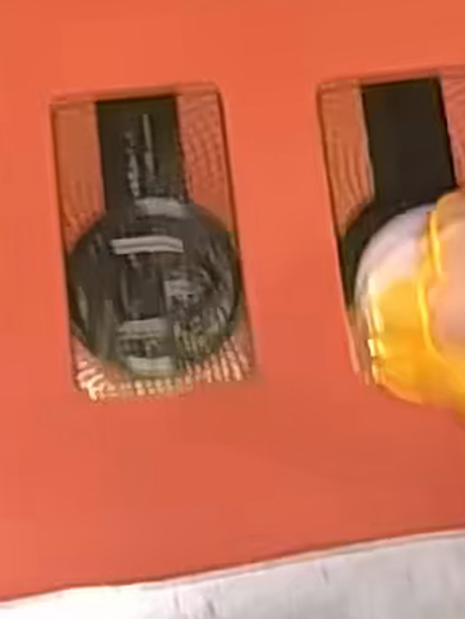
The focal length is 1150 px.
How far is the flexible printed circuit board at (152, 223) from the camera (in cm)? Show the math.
Opposite edges: (134, 90), (166, 393)
Real size ≈ 8.5 cm
Size in the image = √((166 - 134)² + (393 - 90)²) = 305 px
Distance = focal length × real size / size in the image = 1150 × 8.5 / 305 = 32.0 cm
